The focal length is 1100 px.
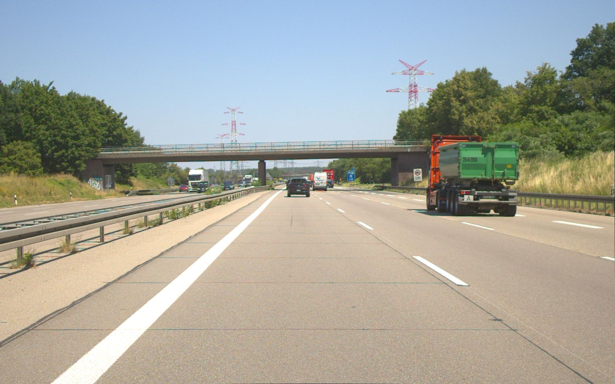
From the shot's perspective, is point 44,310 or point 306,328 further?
point 44,310

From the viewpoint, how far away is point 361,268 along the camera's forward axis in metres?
18.7

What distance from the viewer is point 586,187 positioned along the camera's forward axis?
63824 millimetres

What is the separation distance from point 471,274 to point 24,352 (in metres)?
9.77

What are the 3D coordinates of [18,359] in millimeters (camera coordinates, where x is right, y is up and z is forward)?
(-2389, -1420, 9133)

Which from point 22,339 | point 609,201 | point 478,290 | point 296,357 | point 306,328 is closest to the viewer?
point 296,357

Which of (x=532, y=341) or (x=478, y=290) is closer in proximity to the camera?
(x=532, y=341)

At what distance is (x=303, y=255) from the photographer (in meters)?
21.7

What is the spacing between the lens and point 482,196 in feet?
149

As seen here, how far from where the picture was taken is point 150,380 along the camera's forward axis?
8.35 meters

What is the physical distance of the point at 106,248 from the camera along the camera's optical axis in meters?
23.9

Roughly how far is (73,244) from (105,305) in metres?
9.78

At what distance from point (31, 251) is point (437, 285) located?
7179 millimetres

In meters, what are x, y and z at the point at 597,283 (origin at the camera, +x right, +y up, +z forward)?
(4.29, -1.40, 16.13)

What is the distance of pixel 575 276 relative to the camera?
1756cm

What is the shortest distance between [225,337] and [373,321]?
1.92 metres

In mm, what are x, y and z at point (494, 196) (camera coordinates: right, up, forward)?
(7808, -329, 45327)

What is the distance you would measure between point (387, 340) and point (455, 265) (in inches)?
373

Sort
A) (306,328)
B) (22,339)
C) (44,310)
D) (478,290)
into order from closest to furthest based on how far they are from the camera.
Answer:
(22,339) → (306,328) → (44,310) → (478,290)

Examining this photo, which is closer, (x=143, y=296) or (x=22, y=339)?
(x=22, y=339)

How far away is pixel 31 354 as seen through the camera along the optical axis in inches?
373

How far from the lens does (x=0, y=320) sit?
38.1 ft

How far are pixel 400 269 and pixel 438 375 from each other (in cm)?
992
